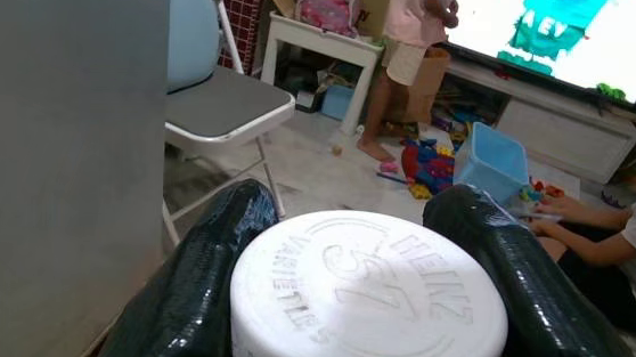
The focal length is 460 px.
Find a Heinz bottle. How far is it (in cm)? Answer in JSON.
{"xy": [368, 317], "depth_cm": 6.0}
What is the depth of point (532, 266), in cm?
6.6
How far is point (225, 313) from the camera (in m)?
0.061
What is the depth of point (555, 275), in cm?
6.7
